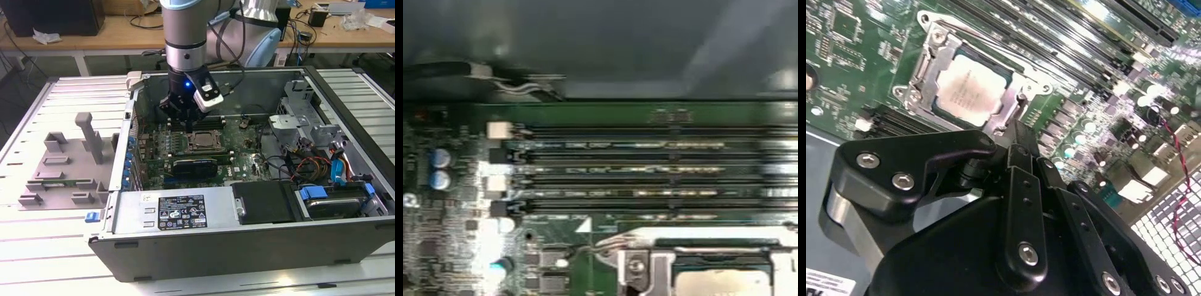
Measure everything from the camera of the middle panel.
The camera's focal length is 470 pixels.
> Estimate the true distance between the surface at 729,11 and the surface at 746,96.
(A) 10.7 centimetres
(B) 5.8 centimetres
A
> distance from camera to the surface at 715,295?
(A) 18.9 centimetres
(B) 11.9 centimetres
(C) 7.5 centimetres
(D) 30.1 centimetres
A
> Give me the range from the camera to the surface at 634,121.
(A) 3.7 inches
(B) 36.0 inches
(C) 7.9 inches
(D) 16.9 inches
C
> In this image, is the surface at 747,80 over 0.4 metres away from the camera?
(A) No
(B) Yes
A
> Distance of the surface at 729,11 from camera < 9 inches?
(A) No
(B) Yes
B
